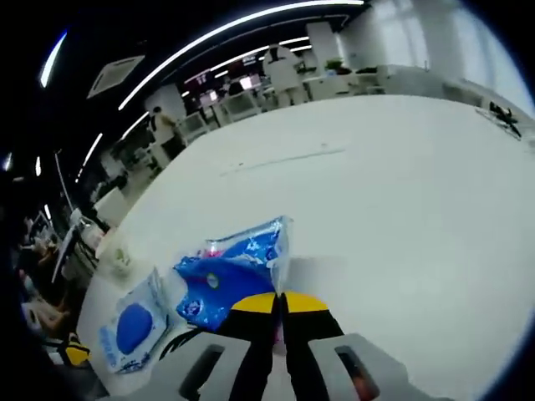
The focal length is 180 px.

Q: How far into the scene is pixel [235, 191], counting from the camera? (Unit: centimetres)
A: That's 33.6 centimeters.
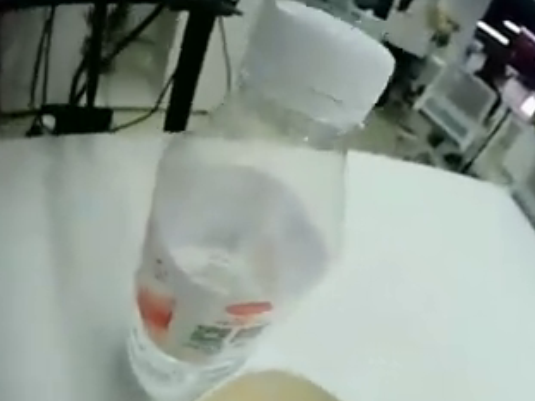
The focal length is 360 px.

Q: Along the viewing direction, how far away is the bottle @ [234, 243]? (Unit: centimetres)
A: The camera is 9.1 centimeters from the bottle @ [234, 243].
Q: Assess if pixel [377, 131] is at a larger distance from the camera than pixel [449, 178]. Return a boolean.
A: True
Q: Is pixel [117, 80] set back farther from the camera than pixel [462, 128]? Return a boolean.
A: False
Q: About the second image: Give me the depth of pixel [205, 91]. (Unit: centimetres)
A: I'd say 173.2 centimeters.
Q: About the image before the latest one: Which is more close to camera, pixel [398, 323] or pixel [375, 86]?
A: Pixel [398, 323], it seems.
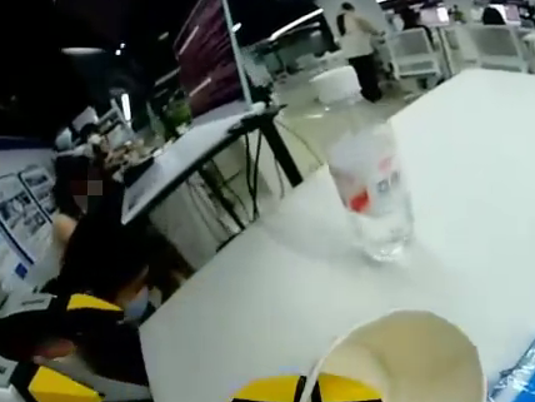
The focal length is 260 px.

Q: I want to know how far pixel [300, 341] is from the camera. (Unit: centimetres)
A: I'd estimate 20.9 centimeters.
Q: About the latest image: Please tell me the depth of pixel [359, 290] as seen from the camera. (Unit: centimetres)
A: About 22.4 centimeters from the camera.
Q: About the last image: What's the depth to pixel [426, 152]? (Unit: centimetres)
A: About 35.5 centimeters.
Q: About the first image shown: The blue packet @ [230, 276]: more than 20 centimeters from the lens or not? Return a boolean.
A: False
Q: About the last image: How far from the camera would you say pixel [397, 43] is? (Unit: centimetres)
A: Roughly 207.5 centimeters.
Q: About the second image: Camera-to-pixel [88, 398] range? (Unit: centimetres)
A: Close to 14.6 centimeters.
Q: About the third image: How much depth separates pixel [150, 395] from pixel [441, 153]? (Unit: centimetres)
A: by 10.2 centimeters
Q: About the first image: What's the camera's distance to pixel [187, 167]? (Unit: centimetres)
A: Depth: 56.9 centimeters.
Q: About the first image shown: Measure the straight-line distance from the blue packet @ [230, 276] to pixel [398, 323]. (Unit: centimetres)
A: Estimated: 15.5 centimeters.
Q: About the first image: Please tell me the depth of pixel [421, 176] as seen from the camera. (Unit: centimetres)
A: Approximately 21.3 centimeters.
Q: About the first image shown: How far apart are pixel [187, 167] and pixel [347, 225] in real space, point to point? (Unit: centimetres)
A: It comes to 56.8 centimeters.
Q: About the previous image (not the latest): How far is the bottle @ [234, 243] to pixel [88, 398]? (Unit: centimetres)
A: ~13.0 centimeters
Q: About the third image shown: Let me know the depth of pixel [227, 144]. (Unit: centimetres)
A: Pixel [227, 144] sits about 37.3 centimeters away.
